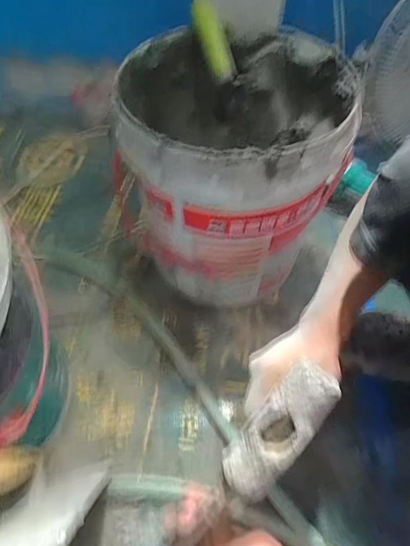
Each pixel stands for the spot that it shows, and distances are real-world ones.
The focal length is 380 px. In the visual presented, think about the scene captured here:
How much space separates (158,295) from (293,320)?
25.4 cm

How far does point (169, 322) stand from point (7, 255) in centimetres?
36.1

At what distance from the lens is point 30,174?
0.931 meters

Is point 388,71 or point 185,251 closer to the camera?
point 185,251

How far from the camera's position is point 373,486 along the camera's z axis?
53.3cm

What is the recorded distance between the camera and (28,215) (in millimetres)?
833

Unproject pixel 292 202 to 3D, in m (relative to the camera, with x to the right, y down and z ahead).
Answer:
(0.111, -0.089, 0.482)

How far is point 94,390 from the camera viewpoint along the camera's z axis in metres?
0.597

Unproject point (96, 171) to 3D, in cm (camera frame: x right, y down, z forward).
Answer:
(-25.9, -24.2, 91.0)

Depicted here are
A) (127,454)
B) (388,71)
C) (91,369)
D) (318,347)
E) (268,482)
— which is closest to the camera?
(268,482)

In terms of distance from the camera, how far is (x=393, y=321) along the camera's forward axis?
610 mm

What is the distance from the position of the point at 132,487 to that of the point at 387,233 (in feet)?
1.457

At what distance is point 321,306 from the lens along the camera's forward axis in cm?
42.8

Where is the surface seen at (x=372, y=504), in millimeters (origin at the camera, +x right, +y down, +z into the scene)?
(227, 314, 519)

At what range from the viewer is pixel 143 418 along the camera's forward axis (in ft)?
1.902

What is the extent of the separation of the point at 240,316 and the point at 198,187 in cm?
31.2

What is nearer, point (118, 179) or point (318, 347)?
point (318, 347)

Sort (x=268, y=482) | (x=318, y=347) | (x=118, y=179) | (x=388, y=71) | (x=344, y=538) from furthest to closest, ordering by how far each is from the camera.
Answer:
(x=118, y=179)
(x=388, y=71)
(x=344, y=538)
(x=318, y=347)
(x=268, y=482)

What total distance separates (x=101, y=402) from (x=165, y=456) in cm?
12.7

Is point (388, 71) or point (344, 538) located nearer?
point (344, 538)

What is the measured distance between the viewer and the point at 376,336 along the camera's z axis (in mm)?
602

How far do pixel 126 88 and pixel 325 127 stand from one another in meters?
0.301

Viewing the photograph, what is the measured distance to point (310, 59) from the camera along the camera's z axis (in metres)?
0.557
